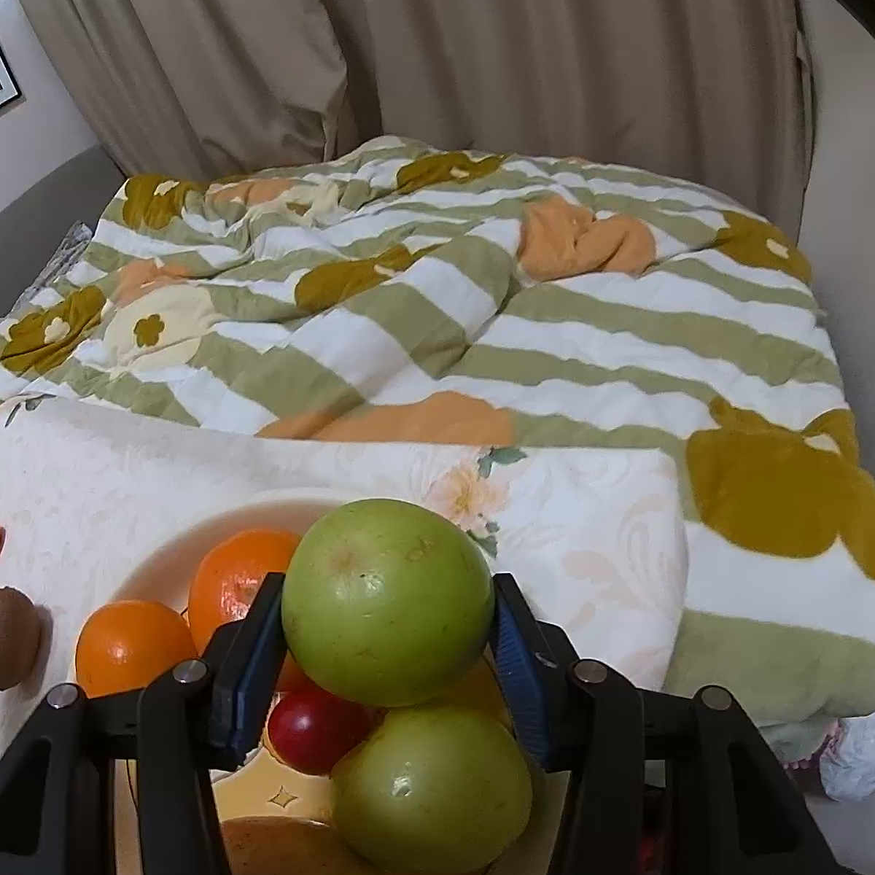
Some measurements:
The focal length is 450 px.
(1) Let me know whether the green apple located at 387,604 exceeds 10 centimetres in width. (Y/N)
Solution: N
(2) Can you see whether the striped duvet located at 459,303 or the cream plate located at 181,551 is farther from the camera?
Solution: striped duvet
